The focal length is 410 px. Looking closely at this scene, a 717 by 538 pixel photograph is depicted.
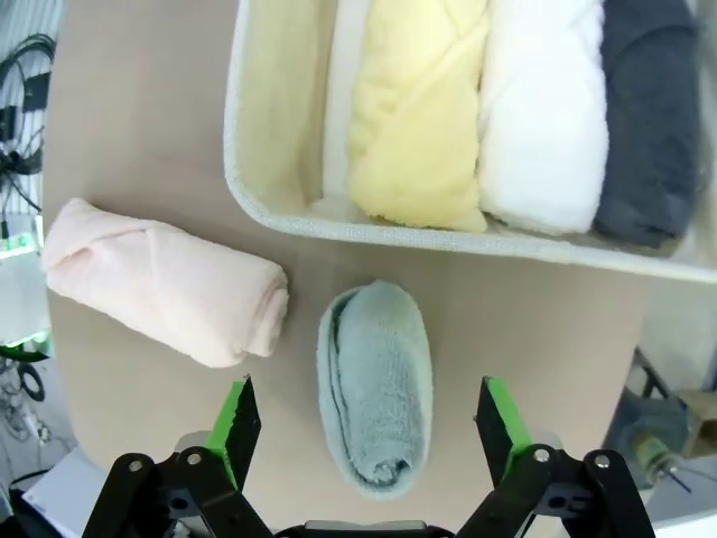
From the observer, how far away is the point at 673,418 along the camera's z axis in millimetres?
836

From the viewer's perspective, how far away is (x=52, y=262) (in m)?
0.262

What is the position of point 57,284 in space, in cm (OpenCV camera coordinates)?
(-24.9, 0.5, 27.0)

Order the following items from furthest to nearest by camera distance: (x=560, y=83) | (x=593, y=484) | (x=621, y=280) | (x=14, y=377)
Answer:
(x=14, y=377)
(x=621, y=280)
(x=560, y=83)
(x=593, y=484)

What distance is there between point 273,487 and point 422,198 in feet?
1.068

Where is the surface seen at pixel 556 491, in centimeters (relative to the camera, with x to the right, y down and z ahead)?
(4.9, 5.3, 8.3)

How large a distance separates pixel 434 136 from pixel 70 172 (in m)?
0.349

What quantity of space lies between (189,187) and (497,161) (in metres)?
0.240

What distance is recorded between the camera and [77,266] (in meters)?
0.261

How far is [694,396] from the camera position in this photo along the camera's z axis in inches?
45.69

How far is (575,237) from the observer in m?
0.222

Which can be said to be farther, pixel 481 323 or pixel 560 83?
pixel 481 323

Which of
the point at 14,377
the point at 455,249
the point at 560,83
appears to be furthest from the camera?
the point at 14,377

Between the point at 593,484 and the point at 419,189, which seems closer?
the point at 593,484

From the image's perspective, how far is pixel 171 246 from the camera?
0.266 metres

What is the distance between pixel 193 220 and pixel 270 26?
0.627ft

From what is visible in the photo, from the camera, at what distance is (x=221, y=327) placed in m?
0.259

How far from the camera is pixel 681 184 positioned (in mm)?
189

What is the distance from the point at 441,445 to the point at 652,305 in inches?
50.41

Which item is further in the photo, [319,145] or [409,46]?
[319,145]

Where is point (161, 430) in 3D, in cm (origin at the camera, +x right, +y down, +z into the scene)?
(-21.0, 16.2, 37.7)

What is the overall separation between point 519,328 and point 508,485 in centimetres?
24.5

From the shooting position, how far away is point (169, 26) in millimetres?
282
